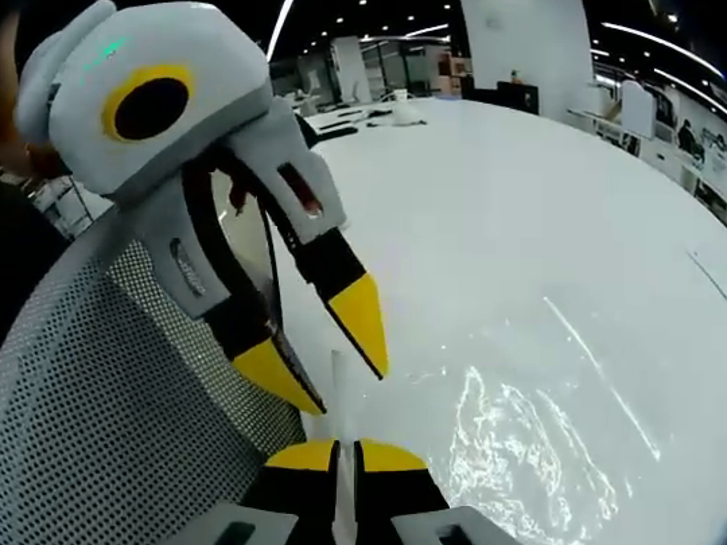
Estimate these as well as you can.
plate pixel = not found
white table pixel = (558, 213)
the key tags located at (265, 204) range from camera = not in this picture
the spot at (261, 376) camera distance = 0.115 m
